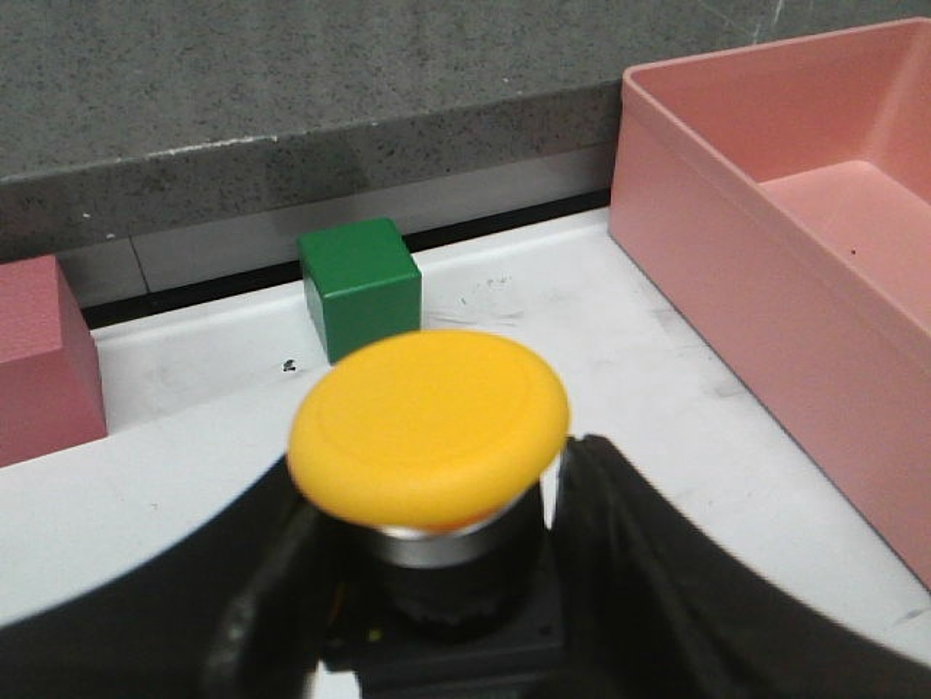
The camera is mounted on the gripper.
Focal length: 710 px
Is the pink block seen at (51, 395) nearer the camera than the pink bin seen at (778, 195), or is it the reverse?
the pink block
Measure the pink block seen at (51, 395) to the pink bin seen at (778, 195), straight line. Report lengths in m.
0.434 m
